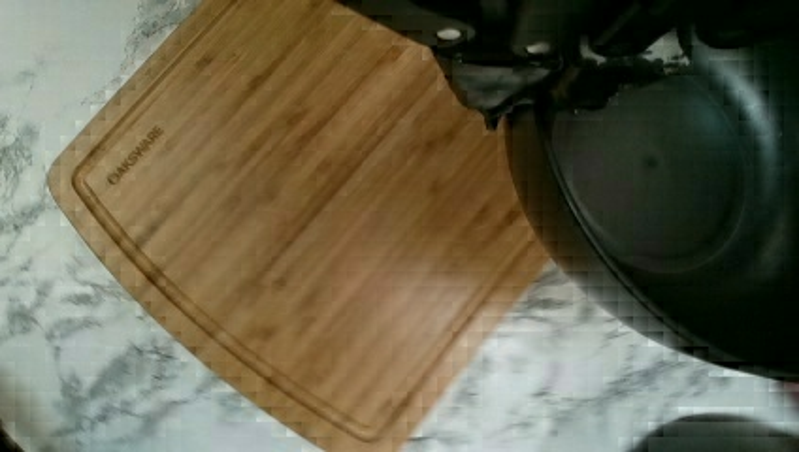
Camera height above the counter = 0.40 meters
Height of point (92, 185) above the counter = 0.02 meters
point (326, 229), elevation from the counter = 0.02 meters
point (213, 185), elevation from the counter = 0.02 meters
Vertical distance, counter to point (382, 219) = 0.02 meters
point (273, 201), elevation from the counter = 0.02 meters
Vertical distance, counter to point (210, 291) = 0.02 meters
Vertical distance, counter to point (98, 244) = 0.02 meters
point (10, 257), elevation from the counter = 0.00 meters
